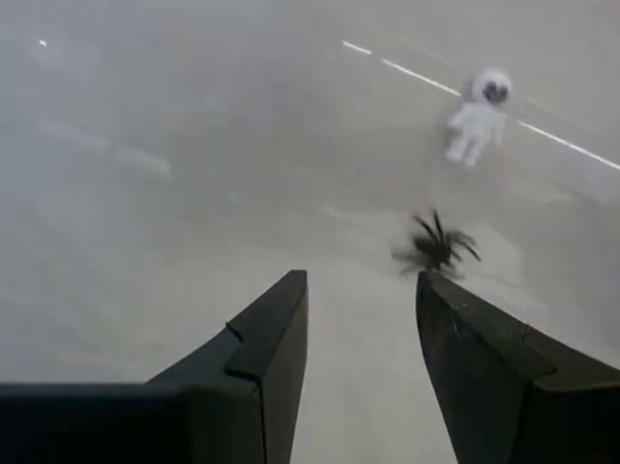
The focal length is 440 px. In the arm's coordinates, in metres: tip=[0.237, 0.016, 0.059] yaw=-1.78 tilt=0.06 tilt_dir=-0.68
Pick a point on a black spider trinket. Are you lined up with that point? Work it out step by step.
Black spider trinket: at (437, 245)
Where the gripper would land: (353, 218)
Offset right in the picture ≈ 0.035 m
Offset up in the picture ≈ -0.012 m
Picture right, in the arm's axes = (cos(yaw), sin(yaw)) = (cos(-1.78), sin(-1.78)) = (-0.208, -0.978)
Picture up, in the arm's axes = (-sin(yaw), cos(yaw)) = (0.978, -0.208)
Move = offset right × picture right + offset up × picture up = 0.035 × (-0.208, -0.978) + (-0.012) × (0.978, -0.208) = (-0.019, -0.032) m
Target = tip + move = (0.237, 0.016) + (-0.019, -0.032) = (0.218, -0.016) m
Length of the move = √((-0.019)² + (-0.032)²) = 0.037 m
Lined up (within 0.02 m)? 0.037 ≥ 0.02, so no
